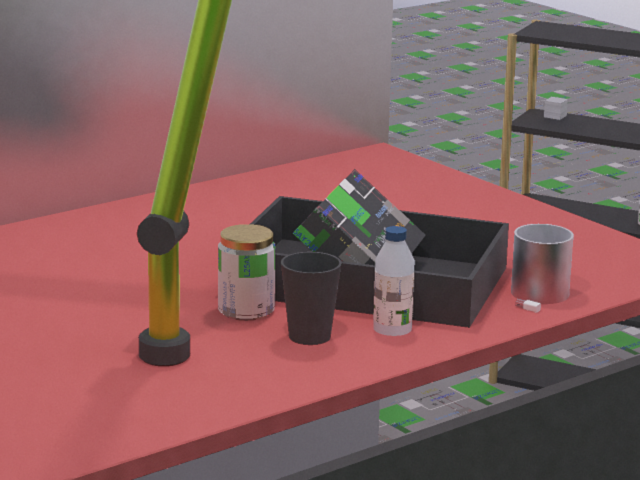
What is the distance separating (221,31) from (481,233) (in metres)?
0.70

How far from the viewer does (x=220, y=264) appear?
2.63 meters

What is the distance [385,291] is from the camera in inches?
101.59

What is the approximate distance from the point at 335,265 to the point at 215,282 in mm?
281

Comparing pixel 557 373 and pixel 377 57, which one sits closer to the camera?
pixel 377 57

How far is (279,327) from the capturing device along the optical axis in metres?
2.62

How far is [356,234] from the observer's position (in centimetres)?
270.2

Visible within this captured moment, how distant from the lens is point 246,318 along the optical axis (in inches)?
103.74

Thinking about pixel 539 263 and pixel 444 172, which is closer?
pixel 539 263

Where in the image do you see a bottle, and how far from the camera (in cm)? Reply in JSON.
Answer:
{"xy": [394, 285], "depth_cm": 257.4}

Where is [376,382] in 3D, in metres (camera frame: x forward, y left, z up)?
(2.453, -0.076, -0.193)

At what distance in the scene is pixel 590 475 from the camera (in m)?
2.23

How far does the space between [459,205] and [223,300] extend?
652mm

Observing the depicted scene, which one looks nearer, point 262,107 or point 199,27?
point 199,27

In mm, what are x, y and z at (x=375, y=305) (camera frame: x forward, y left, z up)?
(2604, -80, -94)

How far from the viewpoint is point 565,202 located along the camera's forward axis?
451.4 centimetres

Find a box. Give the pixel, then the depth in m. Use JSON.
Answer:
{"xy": [354, 222], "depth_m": 2.725}

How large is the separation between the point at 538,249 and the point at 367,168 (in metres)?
0.70

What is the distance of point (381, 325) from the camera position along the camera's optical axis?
8.535ft
